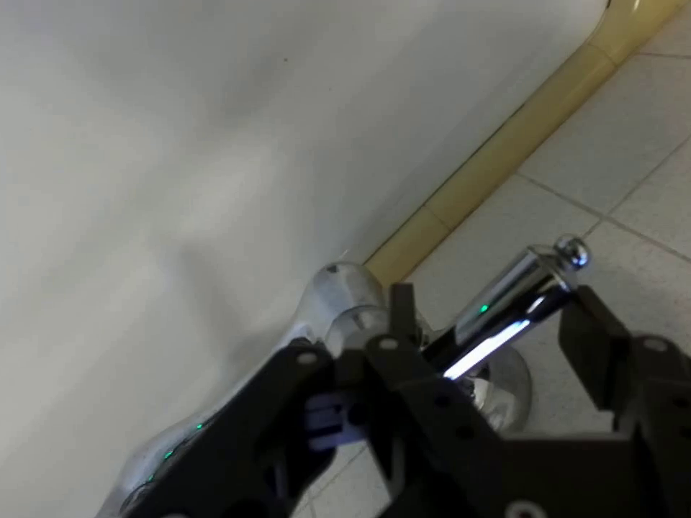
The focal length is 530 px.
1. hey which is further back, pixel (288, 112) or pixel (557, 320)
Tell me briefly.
Pixel (288, 112) is further.
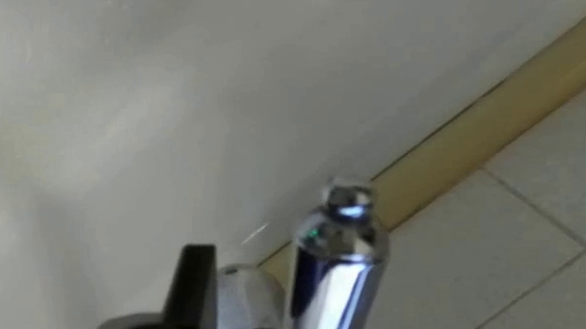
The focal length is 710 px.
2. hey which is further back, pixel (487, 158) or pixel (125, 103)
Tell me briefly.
Pixel (125, 103) is further.
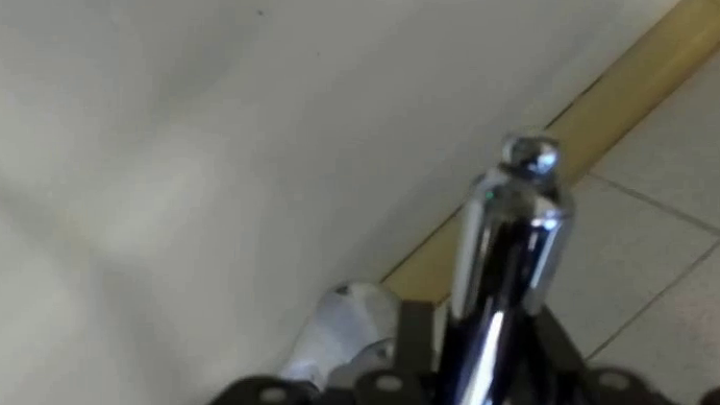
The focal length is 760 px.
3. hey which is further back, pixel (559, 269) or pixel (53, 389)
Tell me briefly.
Pixel (53, 389) is further.
